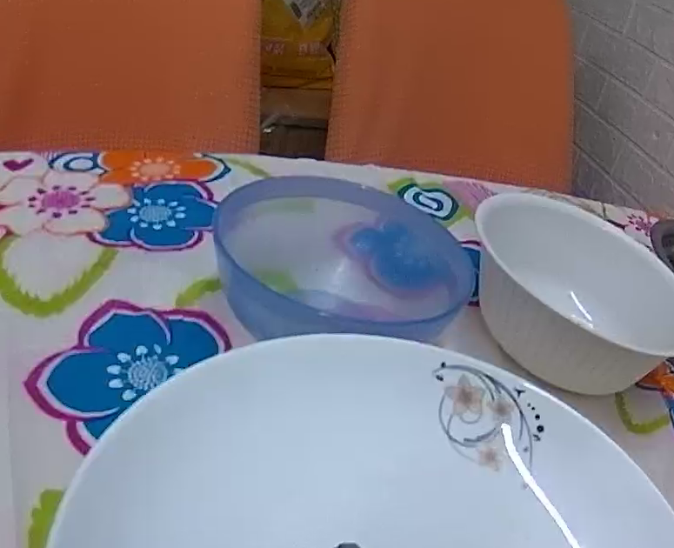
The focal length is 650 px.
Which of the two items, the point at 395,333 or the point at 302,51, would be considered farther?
the point at 302,51

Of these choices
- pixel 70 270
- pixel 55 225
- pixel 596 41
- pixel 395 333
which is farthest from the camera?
pixel 596 41

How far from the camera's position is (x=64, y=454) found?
18.6cm

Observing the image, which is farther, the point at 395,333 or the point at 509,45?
the point at 509,45

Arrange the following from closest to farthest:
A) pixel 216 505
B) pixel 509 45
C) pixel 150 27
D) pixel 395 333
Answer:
pixel 216 505 < pixel 395 333 < pixel 150 27 < pixel 509 45

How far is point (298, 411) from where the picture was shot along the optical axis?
0.172 m

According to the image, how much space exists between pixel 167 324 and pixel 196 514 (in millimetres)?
115

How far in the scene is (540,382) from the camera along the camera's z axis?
0.273 metres

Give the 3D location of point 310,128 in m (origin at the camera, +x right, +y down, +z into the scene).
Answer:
(-0.039, -0.241, 1.050)

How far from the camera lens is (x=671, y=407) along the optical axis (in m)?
0.286

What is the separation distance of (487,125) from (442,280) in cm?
67.2

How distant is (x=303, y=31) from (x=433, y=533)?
106.0 centimetres

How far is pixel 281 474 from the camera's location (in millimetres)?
163

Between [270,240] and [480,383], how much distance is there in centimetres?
11.5

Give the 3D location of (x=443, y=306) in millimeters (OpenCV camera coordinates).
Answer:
(41, 12, 246)

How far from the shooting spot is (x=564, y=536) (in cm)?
17.5

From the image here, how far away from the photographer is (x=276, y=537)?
0.153m

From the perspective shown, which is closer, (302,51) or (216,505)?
(216,505)

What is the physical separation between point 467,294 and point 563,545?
0.316 feet

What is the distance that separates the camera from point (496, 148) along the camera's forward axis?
0.885 meters

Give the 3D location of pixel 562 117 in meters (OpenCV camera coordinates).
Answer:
(0.335, -0.240, 0.906)

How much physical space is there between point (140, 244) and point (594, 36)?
1.030 meters

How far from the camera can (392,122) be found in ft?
2.718
